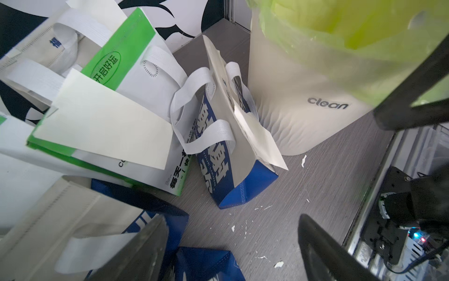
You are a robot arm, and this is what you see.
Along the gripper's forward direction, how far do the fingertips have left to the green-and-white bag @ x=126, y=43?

Along where the gripper points, the separation between its tips and the green-and-white bag @ x=126, y=43 is 16.1 centimetres.

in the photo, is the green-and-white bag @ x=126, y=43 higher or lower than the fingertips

The green-and-white bag @ x=126, y=43 is higher in the photo.

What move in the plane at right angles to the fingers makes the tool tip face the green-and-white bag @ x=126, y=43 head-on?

The lateral and vertical move bringing the gripper in line with the green-and-white bag @ x=126, y=43 is 12.8 centimetres to the left and 9.5 centimetres up.

